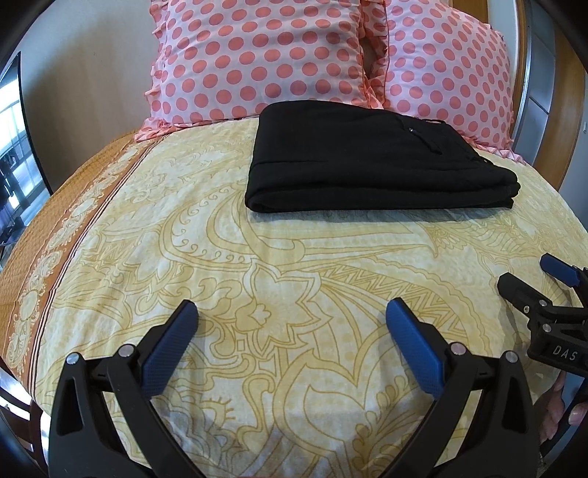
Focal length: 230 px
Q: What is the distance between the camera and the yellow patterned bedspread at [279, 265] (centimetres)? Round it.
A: 14 centimetres.
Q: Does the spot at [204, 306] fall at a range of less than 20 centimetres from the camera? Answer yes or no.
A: Yes.
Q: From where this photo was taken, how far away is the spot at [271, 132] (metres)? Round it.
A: 0.21 metres.
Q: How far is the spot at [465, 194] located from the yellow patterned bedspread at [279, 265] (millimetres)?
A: 178 millimetres.
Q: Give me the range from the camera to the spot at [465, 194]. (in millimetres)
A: 161 millimetres.
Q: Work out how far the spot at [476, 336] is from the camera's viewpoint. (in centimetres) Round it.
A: 9 centimetres.
